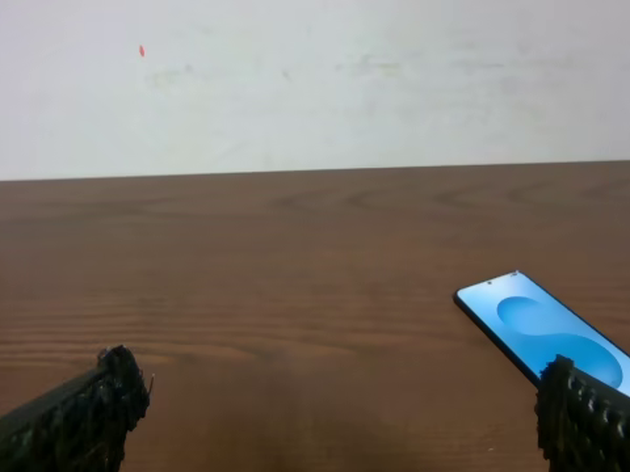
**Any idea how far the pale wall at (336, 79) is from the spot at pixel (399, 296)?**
The distance of the pale wall at (336, 79) from the spot at pixel (399, 296) is about 31.1 cm.

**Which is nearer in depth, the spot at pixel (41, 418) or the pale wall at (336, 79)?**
For the spot at pixel (41, 418) versus the pale wall at (336, 79), closer to the camera is the spot at pixel (41, 418).

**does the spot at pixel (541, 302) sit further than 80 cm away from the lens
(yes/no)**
No.

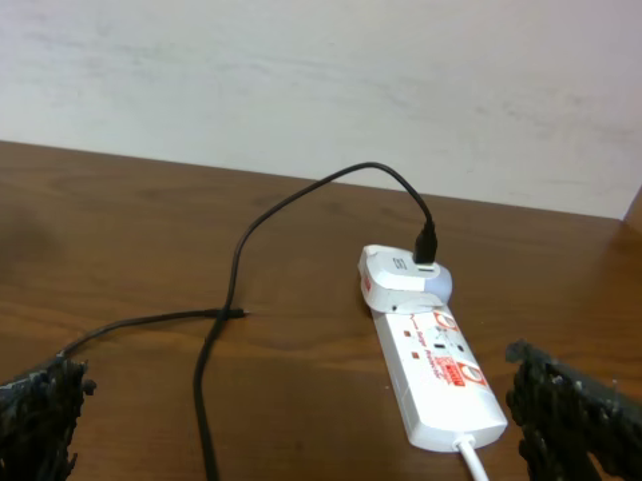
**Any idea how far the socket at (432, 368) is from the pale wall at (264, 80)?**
The distance of the socket at (432, 368) from the pale wall at (264, 80) is about 39.6 cm.

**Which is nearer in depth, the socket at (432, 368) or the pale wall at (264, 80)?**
For the socket at (432, 368) versus the pale wall at (264, 80), closer to the camera is the socket.

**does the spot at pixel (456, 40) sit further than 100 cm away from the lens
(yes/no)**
No.

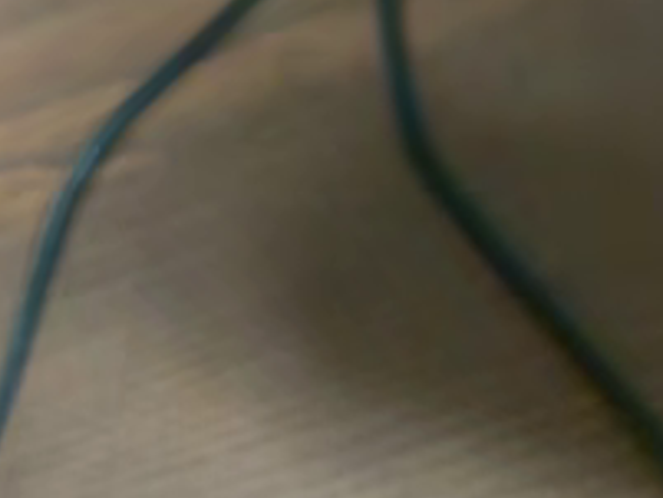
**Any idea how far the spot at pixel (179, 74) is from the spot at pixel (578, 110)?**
The distance of the spot at pixel (179, 74) from the spot at pixel (578, 110) is about 9.4 cm.

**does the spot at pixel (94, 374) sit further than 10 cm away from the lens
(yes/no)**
Yes.

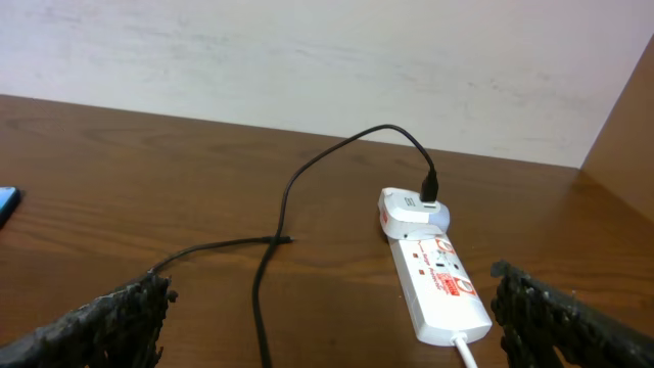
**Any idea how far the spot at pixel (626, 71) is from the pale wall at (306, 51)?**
The distance of the spot at pixel (626, 71) from the pale wall at (306, 51) is about 52.5 cm.

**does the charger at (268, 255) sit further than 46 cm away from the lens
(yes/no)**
No.

